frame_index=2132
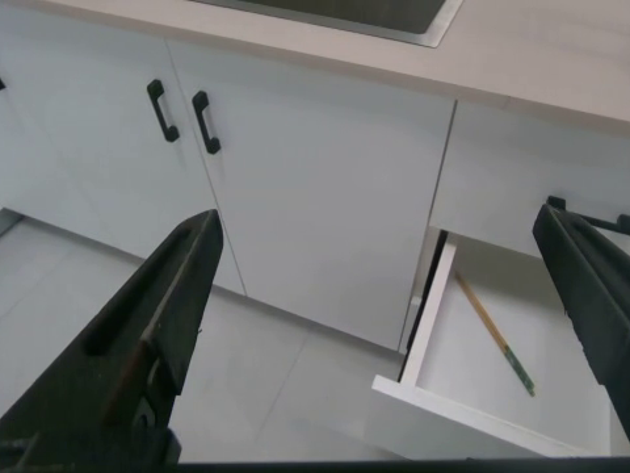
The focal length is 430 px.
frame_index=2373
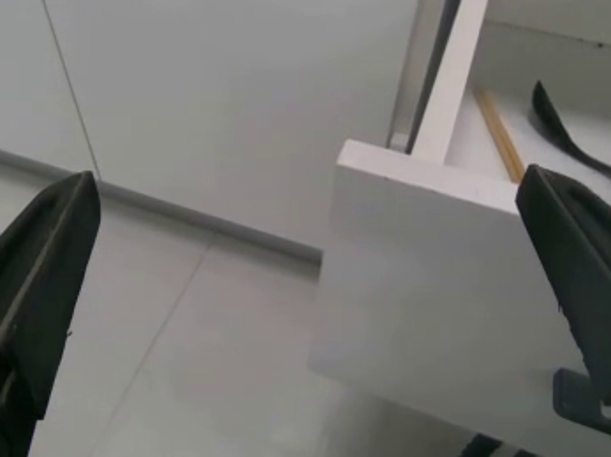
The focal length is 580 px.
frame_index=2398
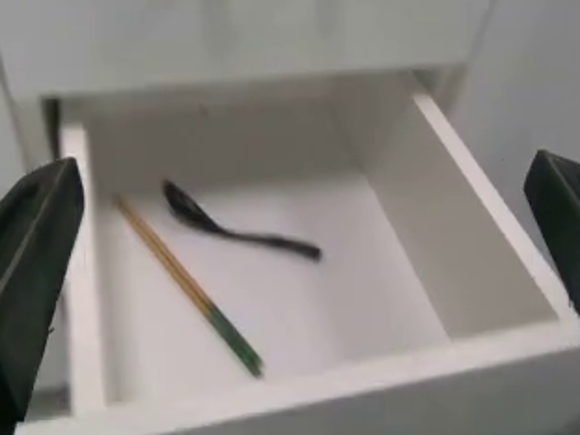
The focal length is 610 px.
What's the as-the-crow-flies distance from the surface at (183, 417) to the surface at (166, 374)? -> roughly 5.6 inches
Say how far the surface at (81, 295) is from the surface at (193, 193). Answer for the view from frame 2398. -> roughly 7.7 inches
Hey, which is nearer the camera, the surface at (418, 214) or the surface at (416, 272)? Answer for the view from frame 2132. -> the surface at (418, 214)
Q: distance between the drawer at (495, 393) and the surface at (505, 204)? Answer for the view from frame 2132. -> roughly 12.2 inches
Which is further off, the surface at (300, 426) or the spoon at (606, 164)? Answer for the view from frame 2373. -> the surface at (300, 426)
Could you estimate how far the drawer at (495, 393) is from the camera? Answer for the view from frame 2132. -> roughly 24.9 inches
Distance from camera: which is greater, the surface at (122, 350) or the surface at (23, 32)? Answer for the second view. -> the surface at (122, 350)
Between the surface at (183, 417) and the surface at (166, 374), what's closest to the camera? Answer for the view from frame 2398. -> the surface at (183, 417)
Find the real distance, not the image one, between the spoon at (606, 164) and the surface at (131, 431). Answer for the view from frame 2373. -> roughly 23.2 inches
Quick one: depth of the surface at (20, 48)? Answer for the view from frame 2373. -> roughly 24.1 inches
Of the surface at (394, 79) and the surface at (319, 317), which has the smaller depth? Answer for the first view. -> the surface at (394, 79)
